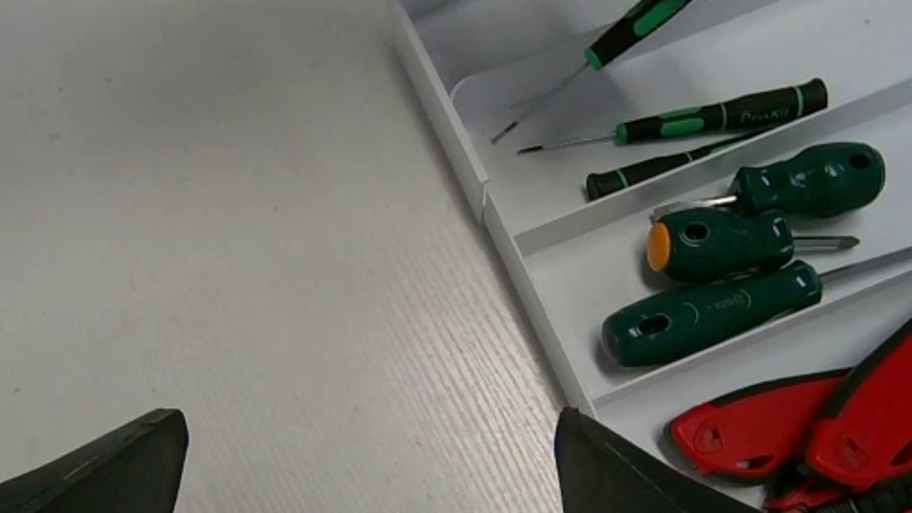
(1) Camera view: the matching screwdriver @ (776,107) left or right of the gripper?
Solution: Right
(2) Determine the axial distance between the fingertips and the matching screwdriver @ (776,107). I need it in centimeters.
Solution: Roughly 22.3 centimeters
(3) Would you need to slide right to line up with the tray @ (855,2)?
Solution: Yes
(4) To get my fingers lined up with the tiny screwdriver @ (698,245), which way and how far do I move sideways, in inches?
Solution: Right: 5.3 inches
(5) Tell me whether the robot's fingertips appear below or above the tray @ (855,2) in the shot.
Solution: Below
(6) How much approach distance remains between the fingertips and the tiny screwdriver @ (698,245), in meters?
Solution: Roughly 0.145 meters
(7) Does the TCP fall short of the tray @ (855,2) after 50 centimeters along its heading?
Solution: No
